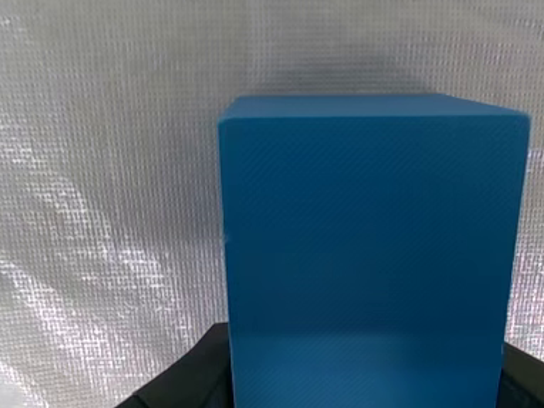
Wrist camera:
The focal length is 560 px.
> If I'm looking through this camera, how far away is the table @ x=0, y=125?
Around 0.114 metres.
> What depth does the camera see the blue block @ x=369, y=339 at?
Maybe 0.076 metres.
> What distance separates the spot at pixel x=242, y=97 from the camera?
Approximately 0.109 metres.
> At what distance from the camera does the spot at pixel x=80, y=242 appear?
About 0.120 metres.
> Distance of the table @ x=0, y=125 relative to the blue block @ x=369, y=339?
That's roughly 0.085 metres.
